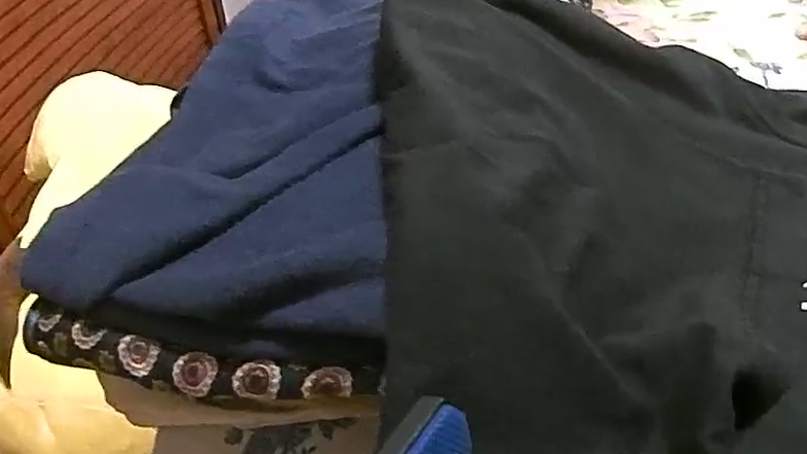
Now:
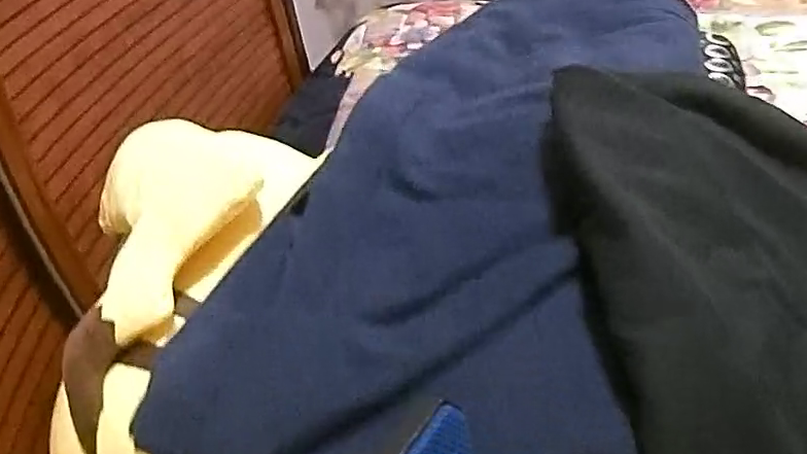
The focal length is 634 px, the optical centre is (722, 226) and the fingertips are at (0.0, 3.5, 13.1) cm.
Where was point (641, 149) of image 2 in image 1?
[447, 32]
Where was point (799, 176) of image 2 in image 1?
[609, 72]
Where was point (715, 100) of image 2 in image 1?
[528, 1]
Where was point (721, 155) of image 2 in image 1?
[522, 43]
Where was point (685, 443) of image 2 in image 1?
[431, 250]
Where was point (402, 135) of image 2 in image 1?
[267, 42]
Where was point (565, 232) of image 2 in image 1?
[377, 100]
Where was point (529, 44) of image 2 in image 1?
out of view
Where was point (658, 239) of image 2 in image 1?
[443, 97]
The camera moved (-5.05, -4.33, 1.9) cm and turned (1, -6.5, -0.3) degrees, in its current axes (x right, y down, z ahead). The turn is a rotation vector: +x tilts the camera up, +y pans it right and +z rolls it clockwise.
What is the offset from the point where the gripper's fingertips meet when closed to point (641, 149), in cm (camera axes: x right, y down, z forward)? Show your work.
Same point in image 1: (447, 32)
Lens distortion: too large to triangulate
Estimated depth ~ 21.3 cm
Right of the camera = (x - centre x) * depth / focal length = (641 - 722) * 21.3 / 634 = -2.7 cm
Down from the camera = (y - centre y) * depth / focal length = (149 - 226) * 21.3 / 634 = -2.6 cm
Offset = (right, down, depth) - fingertips = (-2.7, -2.6, 21.3) - (0.0, 3.5, 13.1) = (-2.7, -6.1, 8.2) cm
Between the fingers? no
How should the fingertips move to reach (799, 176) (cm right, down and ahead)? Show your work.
Same point in image 1: (609, 72)
Lens distortion: small
Corrected for the turn = (609, 72) rotated by (-1, 6.5, 0.3) degrees = (683, 85)
Disparity in x = 683 - 799 = -116 px
Pixels from centre = 683 - 722 = -39 px
Depth = (focal length * move right - pixels from centre * move ahead) / disparity = (634 * (-5.05) - (-39) * 1.9) / (-116) = (-3201.7 - (-74.1)) / (-116) = -3127.6 / (-116) = 27.0 cm
Right of the camera = (x - centre x) * depth / focal length = (799 - 722) * 27.0 / 634 = 3.3 cm
Down from the camera = (y - centre y) * depth / focal length = (176 - 226) * 27.0 / 634 = -2.1 cm
Offset = (right, down, depth) - fingertips = (3.3, -2.1, 27.0) - (0.0, 3.5, 13.1) = (3.3, -5.6, 13.9) cm
Between the fingers? no
